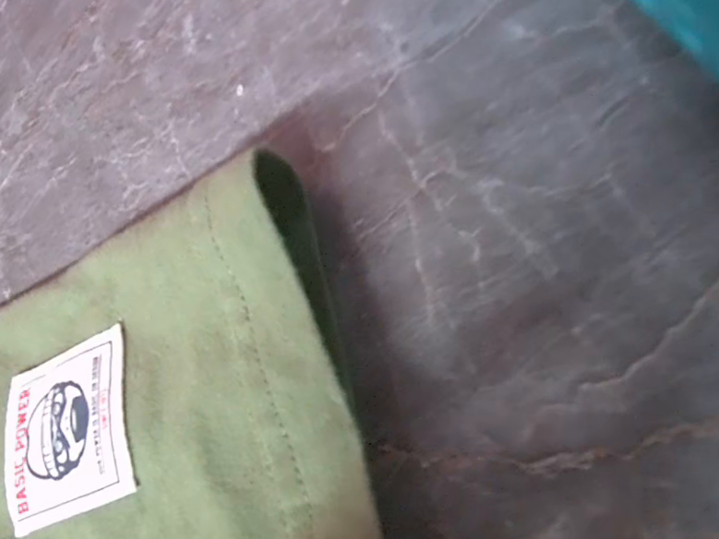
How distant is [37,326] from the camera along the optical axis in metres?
0.164

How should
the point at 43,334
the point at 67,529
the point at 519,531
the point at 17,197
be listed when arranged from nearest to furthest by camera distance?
the point at 519,531 < the point at 67,529 < the point at 43,334 < the point at 17,197

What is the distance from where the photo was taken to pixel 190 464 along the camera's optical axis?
0.133m

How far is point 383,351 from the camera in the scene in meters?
0.137

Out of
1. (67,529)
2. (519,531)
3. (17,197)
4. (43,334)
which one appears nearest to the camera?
(519,531)

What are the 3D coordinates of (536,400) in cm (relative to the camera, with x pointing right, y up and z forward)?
(3.5, -2.5, 12.3)

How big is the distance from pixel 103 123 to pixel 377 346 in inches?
4.13

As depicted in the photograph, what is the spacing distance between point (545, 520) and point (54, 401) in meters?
0.119

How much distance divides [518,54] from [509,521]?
90 millimetres

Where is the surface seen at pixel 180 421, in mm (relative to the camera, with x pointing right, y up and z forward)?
(-41, -33, 136)

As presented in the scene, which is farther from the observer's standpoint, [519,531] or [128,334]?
[128,334]

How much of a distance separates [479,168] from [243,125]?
0.062 meters

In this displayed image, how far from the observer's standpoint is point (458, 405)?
12.8 cm

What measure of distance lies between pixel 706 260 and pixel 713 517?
0.142 ft

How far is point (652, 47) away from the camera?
0.422 feet

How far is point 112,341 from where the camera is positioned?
0.489 feet

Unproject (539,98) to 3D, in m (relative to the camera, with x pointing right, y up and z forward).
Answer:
(0.037, 0.032, 0.135)

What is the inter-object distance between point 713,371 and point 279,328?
0.083 metres

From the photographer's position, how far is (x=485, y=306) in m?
0.131

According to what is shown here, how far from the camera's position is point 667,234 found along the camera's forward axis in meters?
0.120

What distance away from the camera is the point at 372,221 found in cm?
14.4

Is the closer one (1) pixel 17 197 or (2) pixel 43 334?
(2) pixel 43 334

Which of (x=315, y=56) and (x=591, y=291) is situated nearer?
(x=591, y=291)
